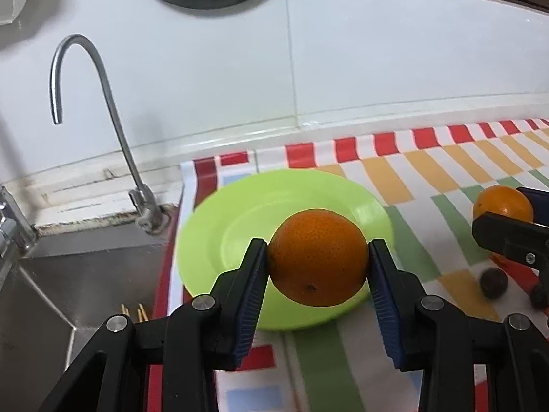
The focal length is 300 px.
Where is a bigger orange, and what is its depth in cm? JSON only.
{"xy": [319, 254], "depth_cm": 10.6}
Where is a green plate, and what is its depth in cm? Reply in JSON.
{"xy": [254, 205], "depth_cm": 35.1}
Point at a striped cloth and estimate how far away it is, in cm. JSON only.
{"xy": [316, 399], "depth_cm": 17.2}
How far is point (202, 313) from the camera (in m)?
0.072
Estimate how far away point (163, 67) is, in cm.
34.7
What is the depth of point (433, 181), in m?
0.387
